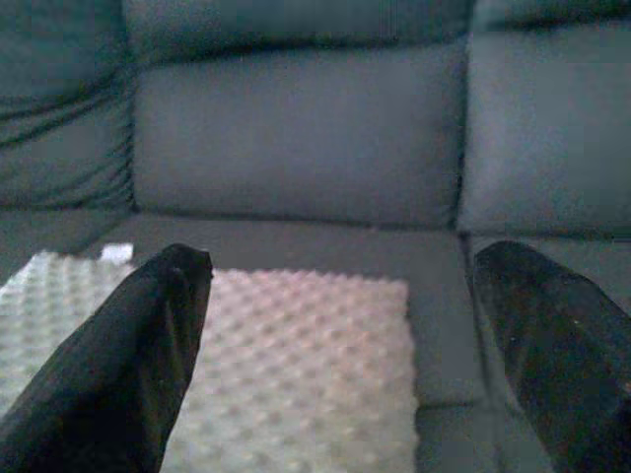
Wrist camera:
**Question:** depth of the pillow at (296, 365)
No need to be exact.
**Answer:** 12 inches.

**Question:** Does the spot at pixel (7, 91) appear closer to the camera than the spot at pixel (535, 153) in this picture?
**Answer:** No.

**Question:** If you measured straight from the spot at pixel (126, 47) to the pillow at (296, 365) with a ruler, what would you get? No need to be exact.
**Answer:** 25 inches.

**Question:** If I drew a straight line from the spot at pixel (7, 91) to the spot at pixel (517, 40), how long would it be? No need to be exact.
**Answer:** 31 inches.

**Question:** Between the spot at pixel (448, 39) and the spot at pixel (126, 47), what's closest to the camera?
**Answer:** The spot at pixel (448, 39).

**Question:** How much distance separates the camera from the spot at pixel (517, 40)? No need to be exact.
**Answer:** 21 inches.

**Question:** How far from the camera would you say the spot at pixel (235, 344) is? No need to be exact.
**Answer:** 13 inches.

